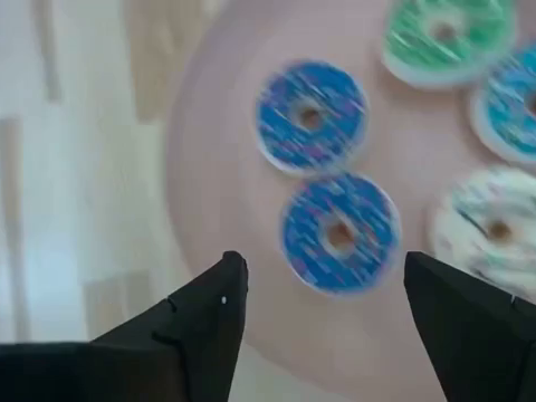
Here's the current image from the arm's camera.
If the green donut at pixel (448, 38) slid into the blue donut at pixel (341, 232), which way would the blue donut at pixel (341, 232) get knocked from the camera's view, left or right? left
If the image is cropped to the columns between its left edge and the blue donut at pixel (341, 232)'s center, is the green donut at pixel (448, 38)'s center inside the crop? no
